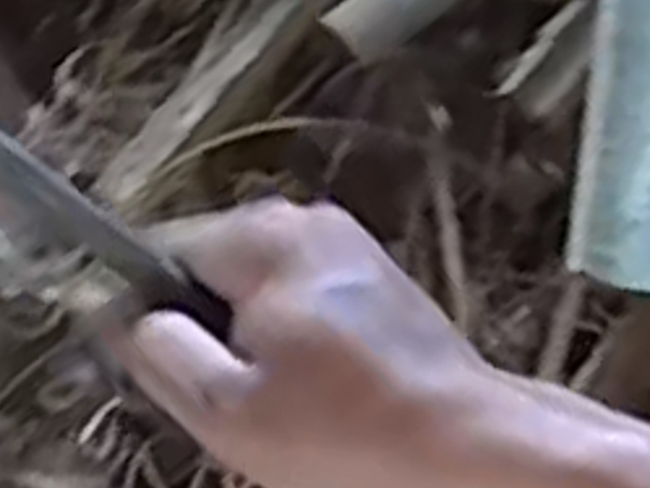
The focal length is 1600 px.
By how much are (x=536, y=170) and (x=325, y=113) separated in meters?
0.118

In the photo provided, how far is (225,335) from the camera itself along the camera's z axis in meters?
0.488

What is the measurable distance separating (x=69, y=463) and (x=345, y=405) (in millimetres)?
405

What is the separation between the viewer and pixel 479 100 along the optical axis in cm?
88.8

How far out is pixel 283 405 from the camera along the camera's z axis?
1.512 feet

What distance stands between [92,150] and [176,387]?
468 millimetres

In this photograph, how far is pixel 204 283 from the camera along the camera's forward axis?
1.611 ft

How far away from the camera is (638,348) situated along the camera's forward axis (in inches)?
31.29

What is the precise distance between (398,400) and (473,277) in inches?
15.28

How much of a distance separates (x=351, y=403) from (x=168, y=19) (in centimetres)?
56.8

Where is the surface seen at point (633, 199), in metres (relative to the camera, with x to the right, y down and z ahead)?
(0.124, -0.018, 0.661)

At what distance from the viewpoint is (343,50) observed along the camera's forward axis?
84.9 cm

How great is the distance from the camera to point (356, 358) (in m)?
0.456

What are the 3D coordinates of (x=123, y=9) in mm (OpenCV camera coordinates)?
(-126, -148, 999)

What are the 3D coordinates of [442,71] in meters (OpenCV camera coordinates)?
(0.064, -0.094, 0.879)

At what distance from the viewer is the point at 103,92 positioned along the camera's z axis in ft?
3.144

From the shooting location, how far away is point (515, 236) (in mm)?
863
